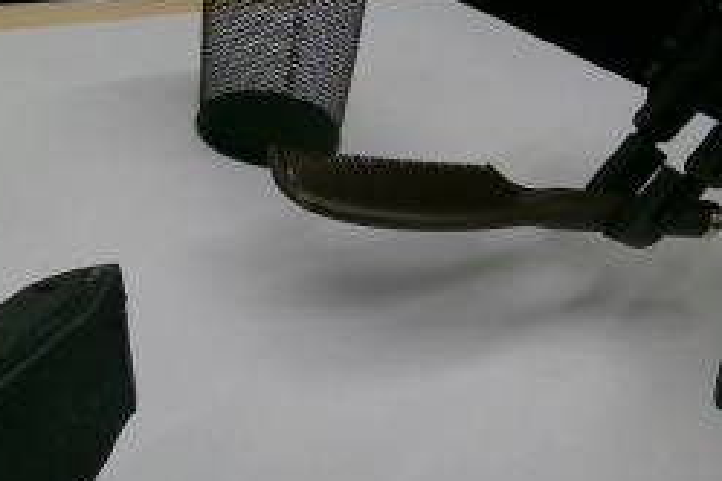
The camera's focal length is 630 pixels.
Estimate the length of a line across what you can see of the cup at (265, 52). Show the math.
Actual span ≈ 7.5 cm
Edges: (203, 50), (354, 55)
Span in pixels = sqrt((354 - 203)^2 + (55 - 50)^2) = 151 px
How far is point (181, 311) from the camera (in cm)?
24.5
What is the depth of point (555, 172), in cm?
41.4
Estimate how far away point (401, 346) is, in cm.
25.7
